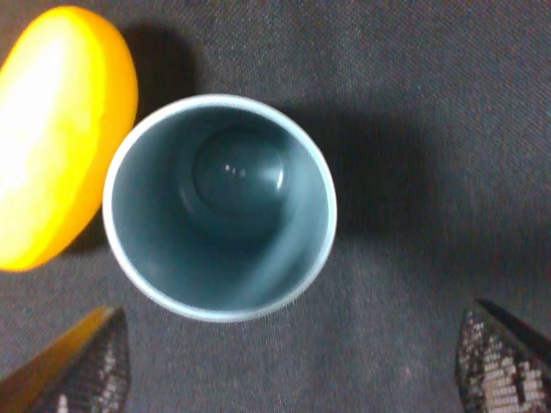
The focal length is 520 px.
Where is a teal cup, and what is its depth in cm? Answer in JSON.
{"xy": [220, 200], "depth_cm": 26.9}
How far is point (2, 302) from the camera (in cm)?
27.6
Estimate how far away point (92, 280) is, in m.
0.276
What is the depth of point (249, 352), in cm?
28.7
